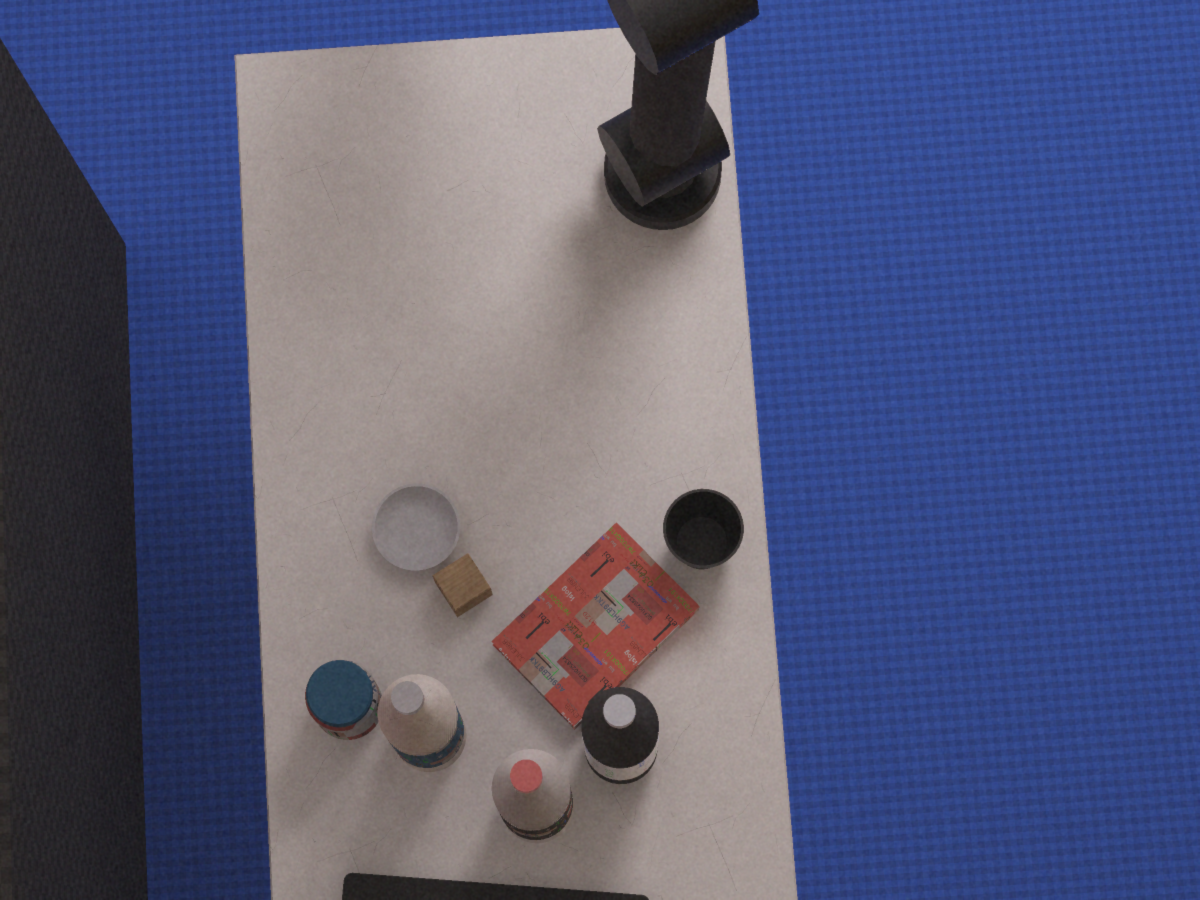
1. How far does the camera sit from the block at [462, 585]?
approx. 2.92 m
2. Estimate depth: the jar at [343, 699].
approx. 2.83 m
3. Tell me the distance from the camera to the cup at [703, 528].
approx. 2.97 m
